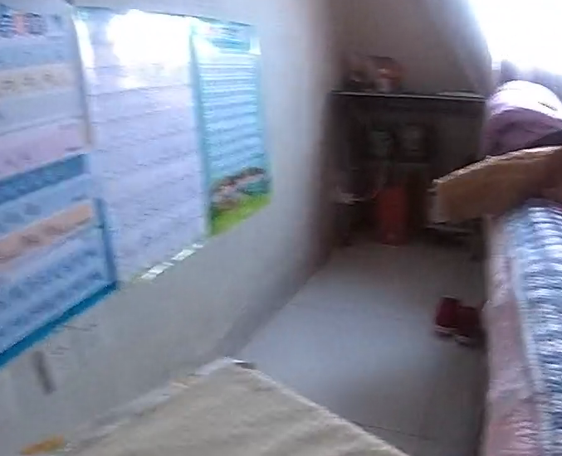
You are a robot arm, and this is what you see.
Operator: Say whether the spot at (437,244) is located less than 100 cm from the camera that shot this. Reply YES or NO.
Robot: NO
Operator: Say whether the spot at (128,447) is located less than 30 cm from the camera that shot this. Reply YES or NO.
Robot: NO
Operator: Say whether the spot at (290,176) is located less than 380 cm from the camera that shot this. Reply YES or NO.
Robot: YES
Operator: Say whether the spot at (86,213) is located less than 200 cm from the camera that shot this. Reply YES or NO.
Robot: YES
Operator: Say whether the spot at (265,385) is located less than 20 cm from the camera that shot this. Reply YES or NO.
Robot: NO
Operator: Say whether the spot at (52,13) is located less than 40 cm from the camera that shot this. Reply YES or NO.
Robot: NO
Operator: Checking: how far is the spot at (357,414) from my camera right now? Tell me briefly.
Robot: 121 cm.
